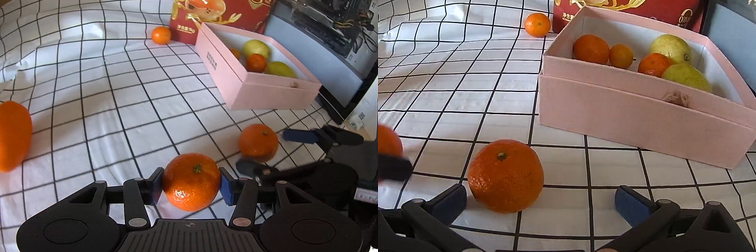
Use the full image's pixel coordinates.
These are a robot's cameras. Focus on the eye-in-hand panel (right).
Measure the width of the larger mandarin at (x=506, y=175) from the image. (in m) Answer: 0.046 metres.
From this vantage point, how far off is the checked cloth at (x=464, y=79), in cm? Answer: 27.4 centimetres.
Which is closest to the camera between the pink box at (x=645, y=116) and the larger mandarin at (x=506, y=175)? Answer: The larger mandarin.
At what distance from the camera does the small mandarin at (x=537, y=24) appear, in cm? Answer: 35.0 centimetres.
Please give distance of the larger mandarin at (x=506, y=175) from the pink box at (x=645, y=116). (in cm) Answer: 11.5 centimetres.
